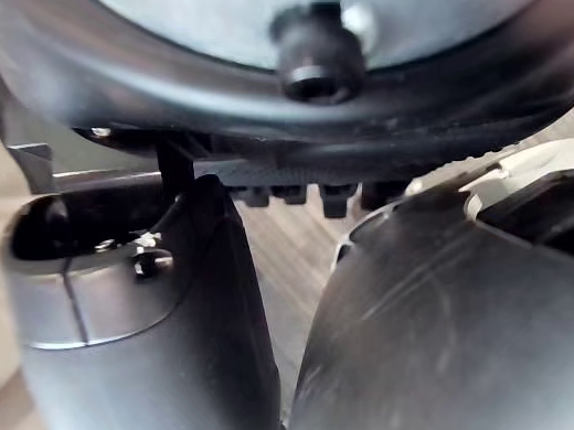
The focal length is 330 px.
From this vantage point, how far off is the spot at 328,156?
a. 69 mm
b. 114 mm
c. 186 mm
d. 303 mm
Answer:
a
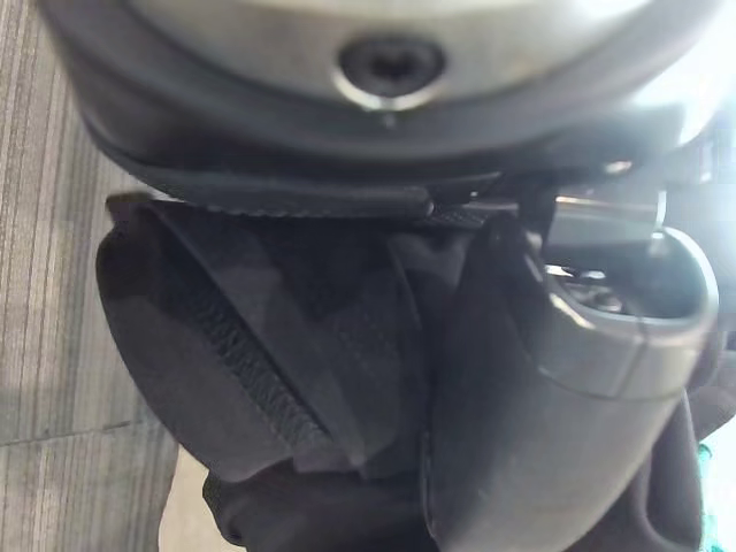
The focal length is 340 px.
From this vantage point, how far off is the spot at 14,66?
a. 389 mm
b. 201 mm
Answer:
a
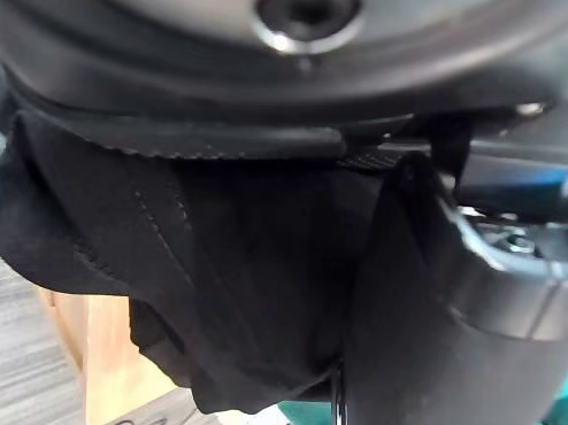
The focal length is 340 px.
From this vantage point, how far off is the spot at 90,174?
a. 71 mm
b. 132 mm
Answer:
a
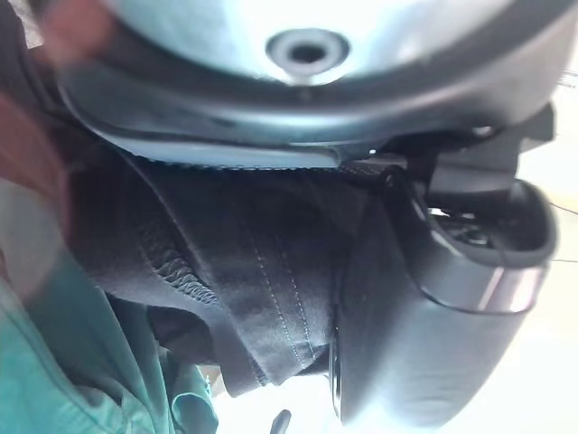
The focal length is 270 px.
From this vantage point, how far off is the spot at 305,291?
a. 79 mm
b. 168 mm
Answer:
a
